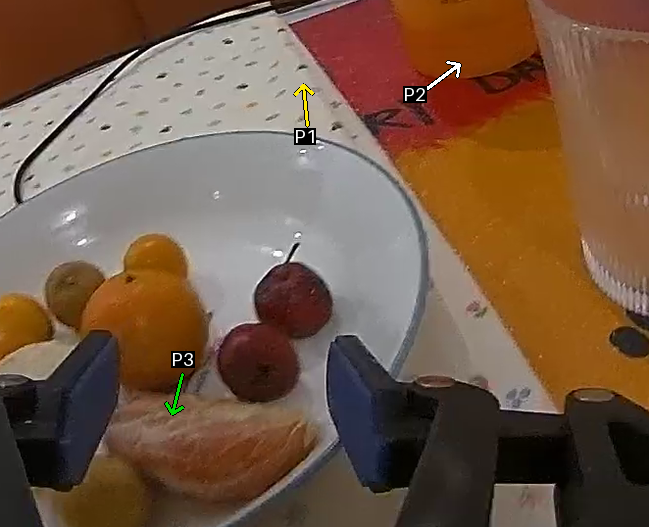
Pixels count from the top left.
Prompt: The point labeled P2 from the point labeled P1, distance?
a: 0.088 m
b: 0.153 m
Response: a

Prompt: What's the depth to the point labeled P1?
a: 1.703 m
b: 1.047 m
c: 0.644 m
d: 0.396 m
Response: d

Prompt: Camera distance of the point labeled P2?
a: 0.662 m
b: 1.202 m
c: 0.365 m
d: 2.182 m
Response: c

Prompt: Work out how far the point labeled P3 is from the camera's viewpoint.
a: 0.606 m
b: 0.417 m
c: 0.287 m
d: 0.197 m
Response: d

